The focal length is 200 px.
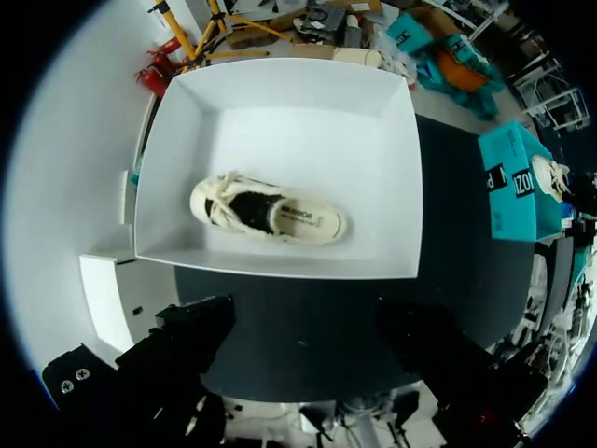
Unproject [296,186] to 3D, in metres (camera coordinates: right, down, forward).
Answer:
(-0.014, -0.076, 0.341)

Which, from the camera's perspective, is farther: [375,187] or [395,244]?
[375,187]

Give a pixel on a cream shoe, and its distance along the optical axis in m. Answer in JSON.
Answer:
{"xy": [271, 210], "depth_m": 0.259}

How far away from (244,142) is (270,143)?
0.169 feet

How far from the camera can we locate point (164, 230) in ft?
0.88

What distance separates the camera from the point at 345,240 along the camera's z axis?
343 mm

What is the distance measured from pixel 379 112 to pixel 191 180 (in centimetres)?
39.4

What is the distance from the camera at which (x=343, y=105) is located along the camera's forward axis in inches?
12.54

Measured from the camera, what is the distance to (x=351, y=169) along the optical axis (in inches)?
13.47

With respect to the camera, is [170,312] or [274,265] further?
[274,265]

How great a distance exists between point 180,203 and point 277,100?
26.5 centimetres

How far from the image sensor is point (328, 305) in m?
0.35

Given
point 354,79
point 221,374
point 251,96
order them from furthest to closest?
point 221,374, point 251,96, point 354,79

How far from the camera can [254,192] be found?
27.7cm

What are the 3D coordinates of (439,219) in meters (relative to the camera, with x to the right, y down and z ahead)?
(0.288, -0.021, 0.348)

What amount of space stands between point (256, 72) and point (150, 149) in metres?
0.20

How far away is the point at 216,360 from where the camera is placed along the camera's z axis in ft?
1.14

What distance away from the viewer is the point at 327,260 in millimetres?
327
